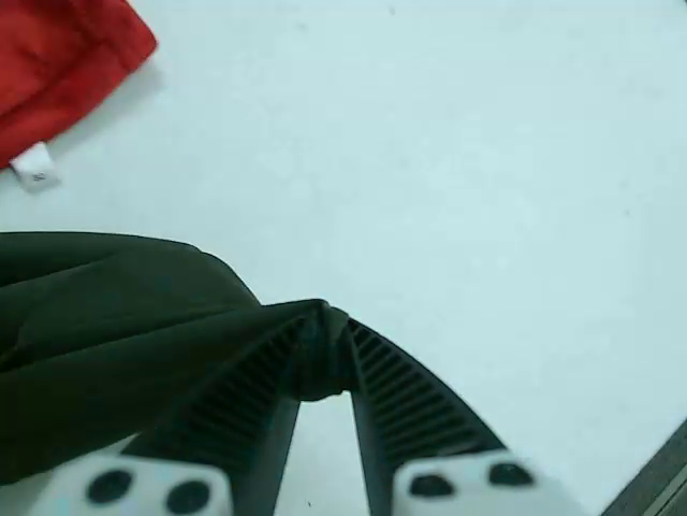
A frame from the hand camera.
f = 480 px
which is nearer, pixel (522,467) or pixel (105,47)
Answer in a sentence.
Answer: When pixel (522,467) and pixel (105,47) are compared by distance to the camera, the closer is pixel (522,467).
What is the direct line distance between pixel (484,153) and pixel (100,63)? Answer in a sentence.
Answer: In the real scene, pixel (484,153) and pixel (100,63) are separated by 7.0 in, point to point.
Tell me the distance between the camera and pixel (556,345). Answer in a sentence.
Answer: Along the camera's viewing axis, pixel (556,345) is 9.5 in out.
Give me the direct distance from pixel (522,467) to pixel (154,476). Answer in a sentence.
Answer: As the crow flies, pixel (522,467) to pixel (154,476) is 2.2 in.
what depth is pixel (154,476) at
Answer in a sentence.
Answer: From the look of it, pixel (154,476) is 2.8 in from the camera.
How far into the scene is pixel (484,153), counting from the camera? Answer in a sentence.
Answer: The picture puts pixel (484,153) at a depth of 9.5 in.
